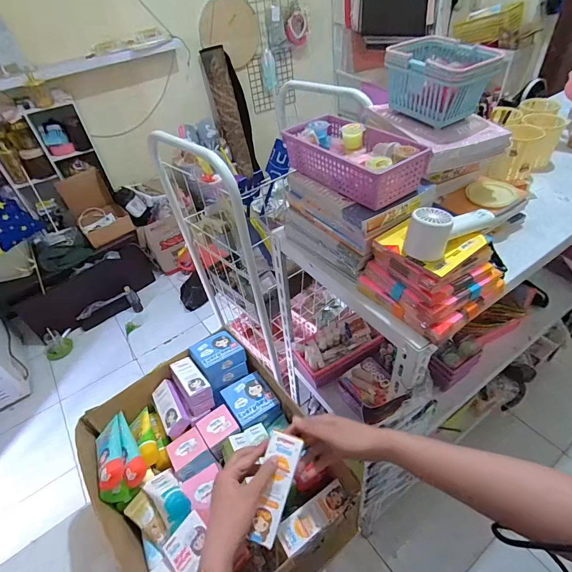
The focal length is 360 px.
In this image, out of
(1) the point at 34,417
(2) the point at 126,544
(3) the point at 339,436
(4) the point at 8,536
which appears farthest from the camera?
(1) the point at 34,417

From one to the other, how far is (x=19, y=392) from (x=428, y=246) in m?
2.05

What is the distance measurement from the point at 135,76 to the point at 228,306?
164.2 cm

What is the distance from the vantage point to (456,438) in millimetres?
1276

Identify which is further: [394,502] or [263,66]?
[263,66]

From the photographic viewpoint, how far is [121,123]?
84.20 inches

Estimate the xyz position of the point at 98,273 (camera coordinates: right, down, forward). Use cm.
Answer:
(-107.3, -7.3, 206.1)

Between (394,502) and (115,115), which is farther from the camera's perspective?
(115,115)

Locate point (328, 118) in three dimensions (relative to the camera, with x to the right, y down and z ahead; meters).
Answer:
(0.082, -0.324, 0.697)

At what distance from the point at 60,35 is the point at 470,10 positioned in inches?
84.59

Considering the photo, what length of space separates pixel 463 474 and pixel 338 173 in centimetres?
44.5

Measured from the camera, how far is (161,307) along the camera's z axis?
2177mm

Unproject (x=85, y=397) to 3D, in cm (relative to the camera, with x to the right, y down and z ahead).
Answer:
(-99.5, 55.1, 178.4)

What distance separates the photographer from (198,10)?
2.05 meters

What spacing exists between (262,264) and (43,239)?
1735 millimetres

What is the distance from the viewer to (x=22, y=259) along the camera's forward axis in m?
1.85

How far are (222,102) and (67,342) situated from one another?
1.74 meters

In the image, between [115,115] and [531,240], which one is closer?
[531,240]

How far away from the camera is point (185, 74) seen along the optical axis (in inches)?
85.52

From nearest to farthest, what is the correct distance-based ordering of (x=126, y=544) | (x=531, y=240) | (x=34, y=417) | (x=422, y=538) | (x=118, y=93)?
(x=126, y=544), (x=531, y=240), (x=422, y=538), (x=34, y=417), (x=118, y=93)

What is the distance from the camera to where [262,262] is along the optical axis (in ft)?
3.29

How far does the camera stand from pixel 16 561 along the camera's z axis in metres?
0.69

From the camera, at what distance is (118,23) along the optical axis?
2069 mm
